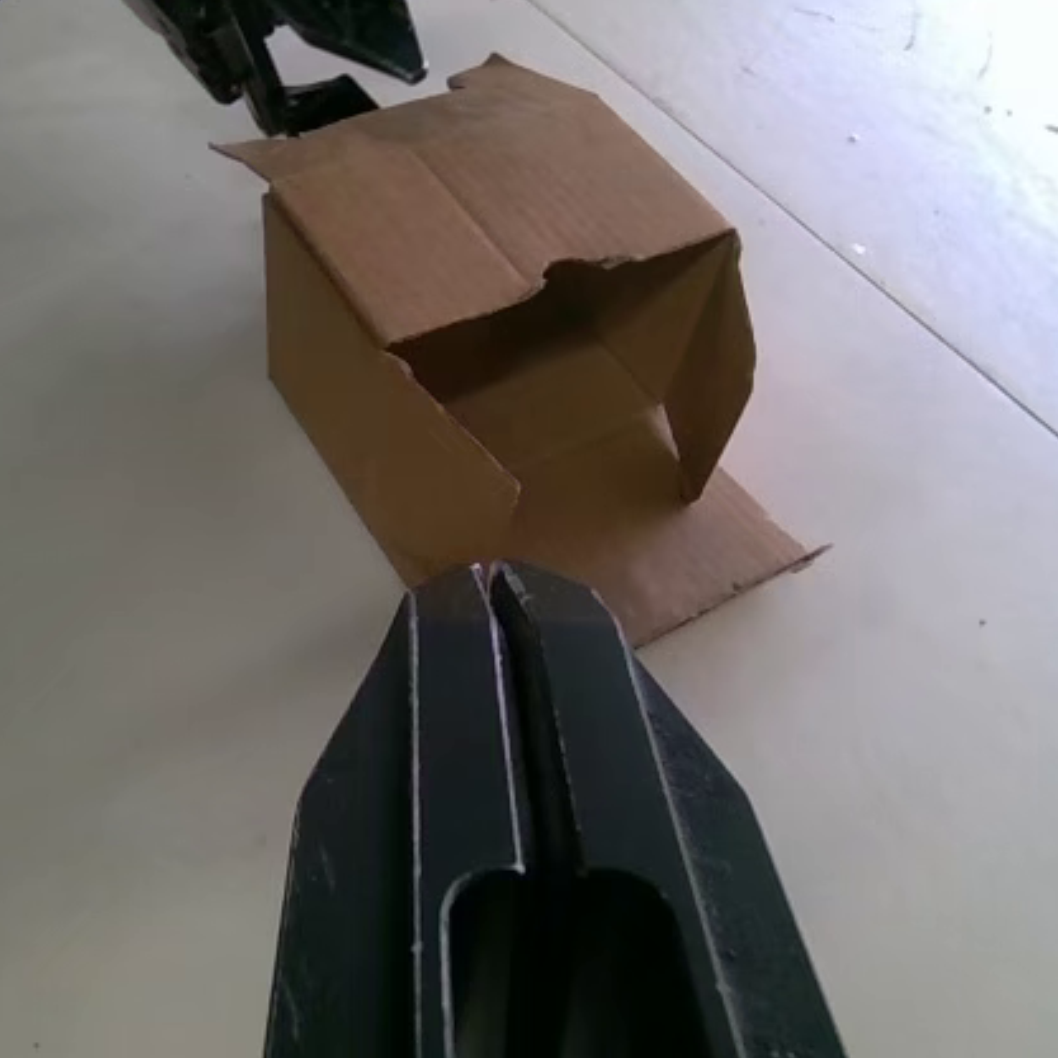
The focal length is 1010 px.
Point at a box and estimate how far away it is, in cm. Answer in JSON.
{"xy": [561, 384], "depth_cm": 30.7}
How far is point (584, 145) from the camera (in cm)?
27.2
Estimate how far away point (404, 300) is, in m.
0.233
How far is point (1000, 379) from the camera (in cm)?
33.0
